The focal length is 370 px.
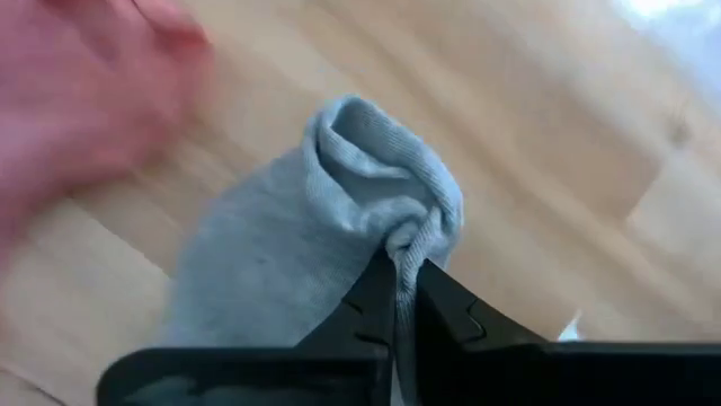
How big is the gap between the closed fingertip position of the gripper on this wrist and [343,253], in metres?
0.02

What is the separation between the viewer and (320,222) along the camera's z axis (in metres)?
0.13

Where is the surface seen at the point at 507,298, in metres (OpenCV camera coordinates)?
(0.059, 0.040, 0.154)

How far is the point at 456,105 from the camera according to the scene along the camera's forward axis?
16.0 centimetres

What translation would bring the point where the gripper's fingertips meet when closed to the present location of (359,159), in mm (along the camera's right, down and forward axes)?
(-13, -32, 0)

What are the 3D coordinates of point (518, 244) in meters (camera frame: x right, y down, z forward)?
(0.065, 0.017, 0.157)

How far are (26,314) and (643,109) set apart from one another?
272 mm

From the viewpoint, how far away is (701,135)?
0.17 meters

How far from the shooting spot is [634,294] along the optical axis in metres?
0.16

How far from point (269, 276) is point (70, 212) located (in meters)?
0.08

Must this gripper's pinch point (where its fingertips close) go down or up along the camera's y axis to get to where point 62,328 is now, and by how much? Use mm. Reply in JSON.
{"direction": "down", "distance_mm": 28}

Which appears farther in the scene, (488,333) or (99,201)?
(99,201)

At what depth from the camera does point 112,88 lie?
0.417 ft

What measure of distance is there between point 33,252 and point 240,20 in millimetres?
121

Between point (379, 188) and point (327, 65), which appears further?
point (327, 65)

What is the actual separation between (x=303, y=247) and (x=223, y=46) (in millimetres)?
91

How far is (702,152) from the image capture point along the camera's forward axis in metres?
0.17

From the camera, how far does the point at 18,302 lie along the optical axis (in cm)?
13.3

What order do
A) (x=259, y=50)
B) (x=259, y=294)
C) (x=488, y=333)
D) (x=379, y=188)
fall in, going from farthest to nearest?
(x=259, y=50) > (x=259, y=294) > (x=379, y=188) > (x=488, y=333)

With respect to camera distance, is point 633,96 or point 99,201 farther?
point 633,96

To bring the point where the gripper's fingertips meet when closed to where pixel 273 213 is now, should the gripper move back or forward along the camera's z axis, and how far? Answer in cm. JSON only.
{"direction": "forward", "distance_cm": 2.5}

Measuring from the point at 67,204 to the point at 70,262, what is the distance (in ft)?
0.07

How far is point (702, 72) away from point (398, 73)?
5.81 inches

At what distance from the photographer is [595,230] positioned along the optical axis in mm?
162

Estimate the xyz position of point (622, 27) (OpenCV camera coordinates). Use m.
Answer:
(0.120, -0.084, 0.171)

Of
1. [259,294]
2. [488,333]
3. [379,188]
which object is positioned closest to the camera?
[488,333]

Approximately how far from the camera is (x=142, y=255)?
0.458ft
